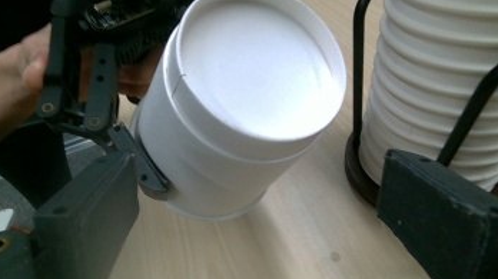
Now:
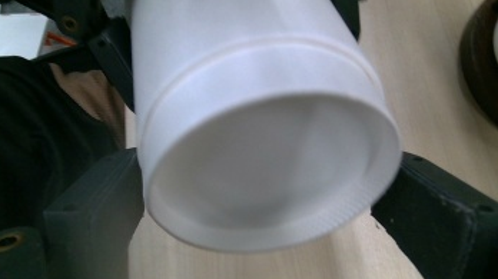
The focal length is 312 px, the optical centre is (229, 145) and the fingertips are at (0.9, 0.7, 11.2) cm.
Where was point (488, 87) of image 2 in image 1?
[368, 190]
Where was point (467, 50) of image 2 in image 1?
[348, 171]
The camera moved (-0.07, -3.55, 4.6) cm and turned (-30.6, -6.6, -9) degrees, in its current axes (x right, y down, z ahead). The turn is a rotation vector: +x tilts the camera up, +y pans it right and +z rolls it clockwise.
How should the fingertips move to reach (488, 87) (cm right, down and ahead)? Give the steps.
Same point in image 1: (368, 190)
Lens distortion: small
Corrected for the turn = (368, 190) rotated by (30.6, 6.6, 9) degrees = (427, 43)
Shift in x = 427 − 488 = -61 px
Pixels from centre = 427 − 229 = 198 px
Depth = (focal length × move right − pixels from centre × move ahead) ÷ shift = (312 × (-0.07) − 198 × 4.6) ÷ (-61) = (-21.84 − 910.8) ÷ (-61) = -932.64 ÷ (-61) = 15.3 cm
Right of the camera = (x − centre x) × depth ÷ focal length = (488 − 229) × 15.3 ÷ 312 = 12.7 cm
Down from the camera = (y − centre y) × depth ÷ focal length = (87 − 145) × 15.3 ÷ 312 = -2.8 cm
Offset = (right, down, depth) − fingertips = (12.7, -2.8, 15.3) − (0.9, 0.7, 11.2) = (11.8, -3.5, 4.1) cm
Would closing now pinch that exact spot? no
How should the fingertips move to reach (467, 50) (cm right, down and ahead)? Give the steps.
Same point in image 1: (348, 171)
Lens distortion: small
Corrected for the turn = (348, 171) rotated by (30.6, 6.6, 9) degrees = (413, 17)
Shift in x = 413 − 467 = -54 px
Pixels from centre = 413 − 229 = 184 px
Depth = (focal length × move right − pixels from centre × move ahead) ÷ shift = (312 × (-0.07) − 184 × 4.6) ÷ (-54) = (-21.84 − 846.4) ÷ (-54) = -868.24 ÷ (-54) = 16.1 cm
Right of the camera = (x − centre x) × depth ÷ focal length = (467 − 229) × 16.1 ÷ 312 = 12.3 cm
Down from the camera = (y − centre y) × depth ÷ focal length = (50 − 145) × 16.1 ÷ 312 = -4.9 cm
Offset = (right, down, depth) − fingertips = (12.3, -4.9, 16.1) − (0.9, 0.7, 11.2) = (11.4, -5.6, 4.9) cm
Would closing now pinch that exact spot? no
